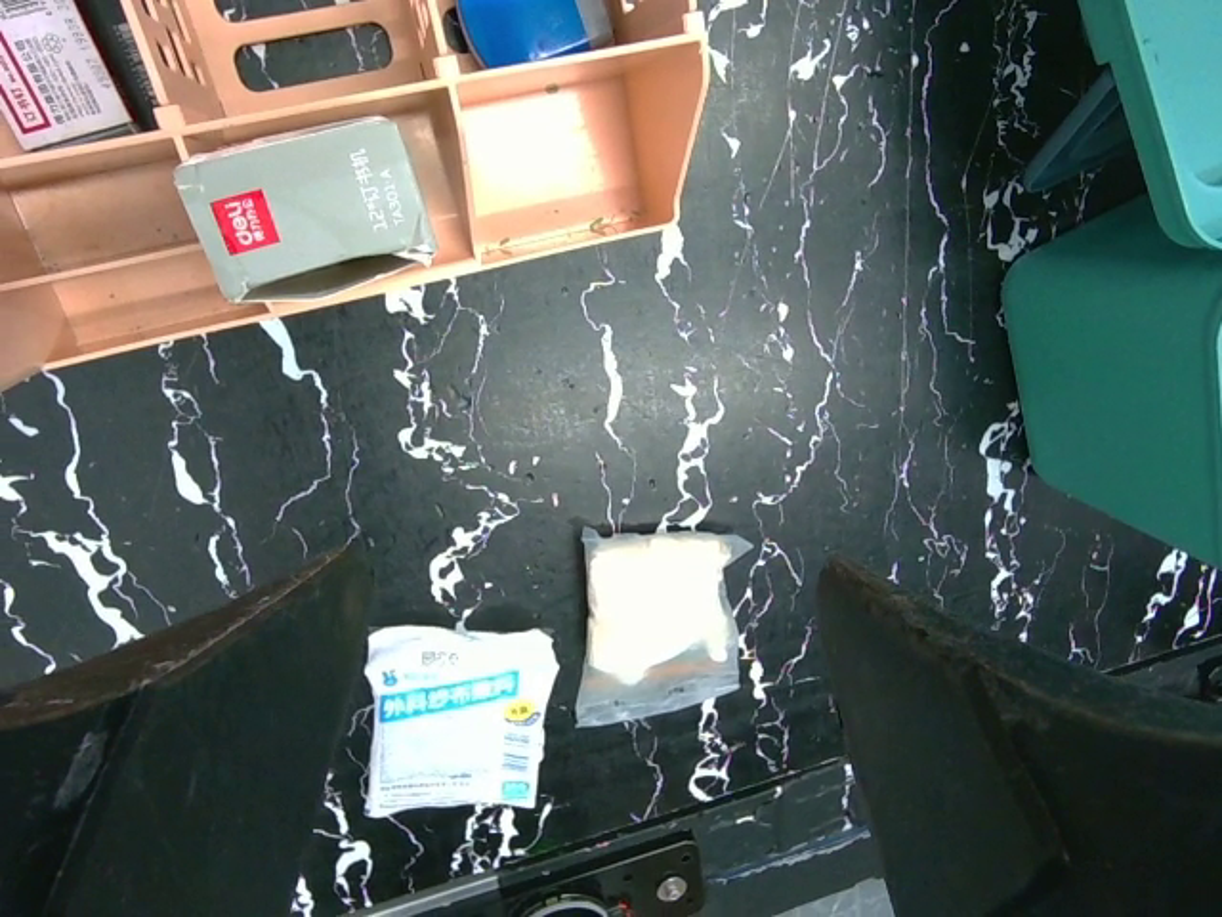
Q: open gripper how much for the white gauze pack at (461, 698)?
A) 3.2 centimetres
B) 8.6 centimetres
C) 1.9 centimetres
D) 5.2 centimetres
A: B
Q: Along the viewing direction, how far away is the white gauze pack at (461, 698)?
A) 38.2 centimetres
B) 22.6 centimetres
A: A
